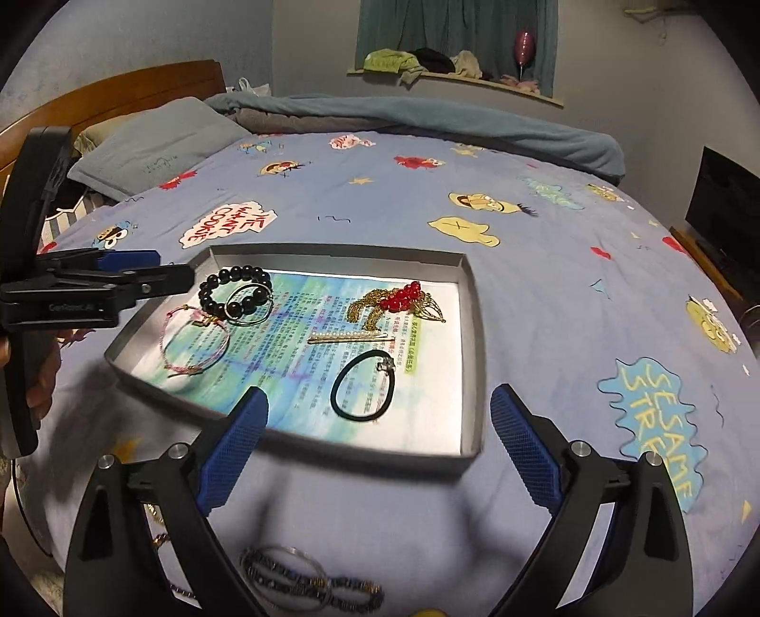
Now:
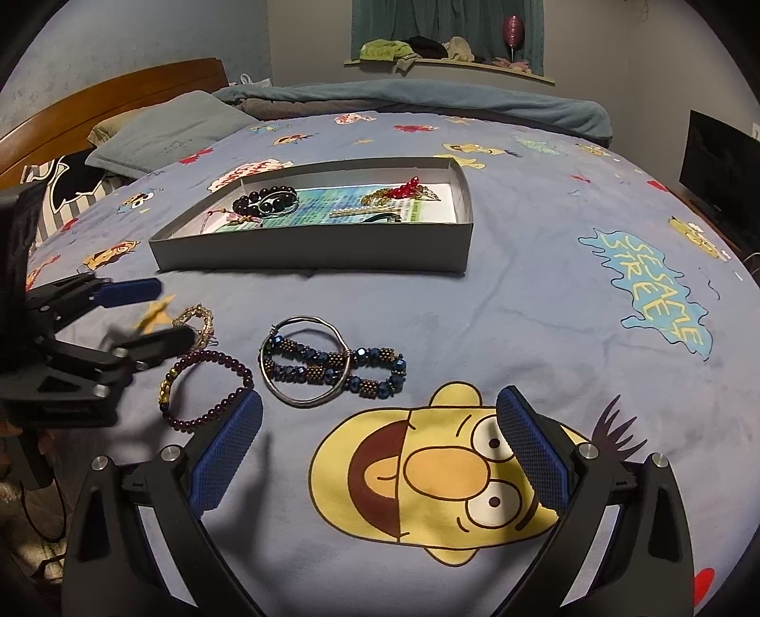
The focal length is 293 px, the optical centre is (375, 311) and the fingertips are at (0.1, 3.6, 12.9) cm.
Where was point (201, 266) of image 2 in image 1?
[155, 398]
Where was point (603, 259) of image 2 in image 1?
[619, 414]
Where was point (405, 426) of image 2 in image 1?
out of view
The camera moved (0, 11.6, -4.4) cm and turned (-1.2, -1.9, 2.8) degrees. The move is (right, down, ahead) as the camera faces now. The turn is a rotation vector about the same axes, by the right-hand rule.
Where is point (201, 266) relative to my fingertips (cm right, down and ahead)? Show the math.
Match in image 1: (155, 398)
Lens distortion: too large to triangulate
Estimated depth ≈ 22.5 cm
Right of the camera ≈ -15.5 cm
Down from the camera ≈ -4.0 cm
Offset = (right, down, depth) − fingertips = (-15.5, -4.0, 22.5) − (0.1, 3.6, 12.9) = (-15.6, -7.6, 9.6) cm
Between the fingers? no
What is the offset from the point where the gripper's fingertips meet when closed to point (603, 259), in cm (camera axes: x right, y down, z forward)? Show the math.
Match in image 1: (619, 414)
Lens distortion: too large to triangulate
Estimated depth ≈ 20.1 cm
Right of the camera ≈ 20.5 cm
Down from the camera ≈ -4.6 cm
Offset = (right, down, depth) − fingertips = (20.5, -4.6, 20.1) − (0.1, 3.6, 12.9) = (20.4, -8.2, 7.2) cm
Between the fingers? no
